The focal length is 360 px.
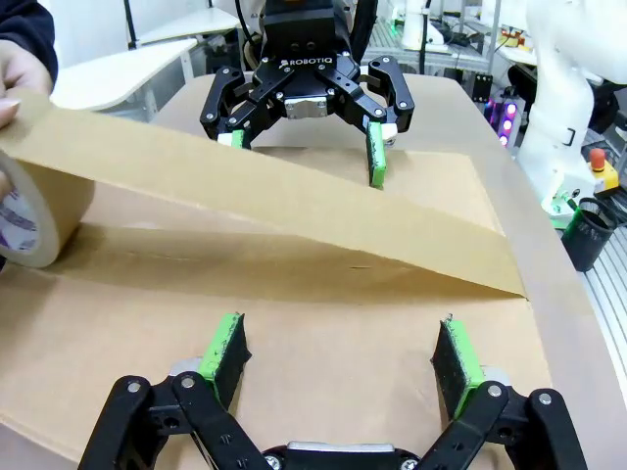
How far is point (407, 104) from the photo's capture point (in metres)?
0.226

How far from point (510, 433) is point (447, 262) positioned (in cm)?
9.9

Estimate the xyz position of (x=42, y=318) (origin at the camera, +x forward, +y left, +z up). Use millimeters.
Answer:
(157, 154, -45)

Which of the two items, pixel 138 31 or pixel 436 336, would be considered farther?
pixel 138 31

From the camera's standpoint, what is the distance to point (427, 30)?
1304mm

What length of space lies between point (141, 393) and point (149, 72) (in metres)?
0.990

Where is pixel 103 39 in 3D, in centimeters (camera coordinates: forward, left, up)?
(134.5, 104.0, 99.3)

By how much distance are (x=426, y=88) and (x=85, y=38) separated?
1.558m

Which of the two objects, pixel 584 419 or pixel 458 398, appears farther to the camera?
pixel 584 419

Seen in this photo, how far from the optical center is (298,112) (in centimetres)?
24.2

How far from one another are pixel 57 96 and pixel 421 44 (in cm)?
137.5

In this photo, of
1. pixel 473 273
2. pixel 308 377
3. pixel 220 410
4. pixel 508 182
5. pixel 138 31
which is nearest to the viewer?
pixel 220 410

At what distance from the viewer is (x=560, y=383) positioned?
22.6 cm

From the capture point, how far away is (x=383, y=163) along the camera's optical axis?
215 mm

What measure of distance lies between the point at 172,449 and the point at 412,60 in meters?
1.569

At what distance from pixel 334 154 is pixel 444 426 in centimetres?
20.5

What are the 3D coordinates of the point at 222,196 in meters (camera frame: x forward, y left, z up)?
(0.148, 0.039, 0.019)

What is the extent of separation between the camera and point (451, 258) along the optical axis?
17.5 centimetres

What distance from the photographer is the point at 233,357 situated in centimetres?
12.2

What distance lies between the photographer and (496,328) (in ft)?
0.506

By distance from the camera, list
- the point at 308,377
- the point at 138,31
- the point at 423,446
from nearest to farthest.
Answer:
the point at 423,446
the point at 308,377
the point at 138,31

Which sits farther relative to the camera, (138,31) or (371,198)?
(138,31)

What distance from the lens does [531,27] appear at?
457 millimetres
